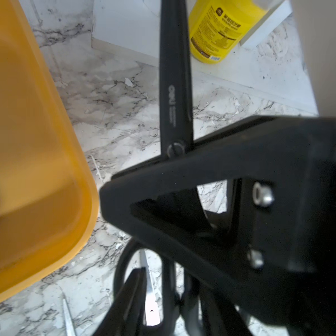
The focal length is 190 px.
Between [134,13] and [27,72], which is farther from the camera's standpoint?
[134,13]

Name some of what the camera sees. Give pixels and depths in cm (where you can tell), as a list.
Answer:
- black scissors (175, 95)
- storage box (1, 87): 20.3 cm

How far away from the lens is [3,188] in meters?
0.192

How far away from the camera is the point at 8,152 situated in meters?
0.197

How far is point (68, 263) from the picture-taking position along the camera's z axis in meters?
0.207

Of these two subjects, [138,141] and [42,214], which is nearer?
[42,214]

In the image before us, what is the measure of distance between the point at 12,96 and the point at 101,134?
95mm

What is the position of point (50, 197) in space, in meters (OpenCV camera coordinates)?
(-0.127, 0.030, 0.206)

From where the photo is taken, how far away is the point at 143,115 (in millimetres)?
260

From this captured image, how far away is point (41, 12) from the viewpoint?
0.753 feet

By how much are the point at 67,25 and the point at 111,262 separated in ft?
0.907

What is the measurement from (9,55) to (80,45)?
0.247 feet

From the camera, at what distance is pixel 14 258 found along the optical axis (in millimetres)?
187

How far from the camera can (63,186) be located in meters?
0.212

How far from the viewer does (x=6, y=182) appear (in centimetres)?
19.3

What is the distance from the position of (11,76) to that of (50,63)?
43mm

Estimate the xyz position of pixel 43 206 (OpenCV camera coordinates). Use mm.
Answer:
(-132, 39, 203)
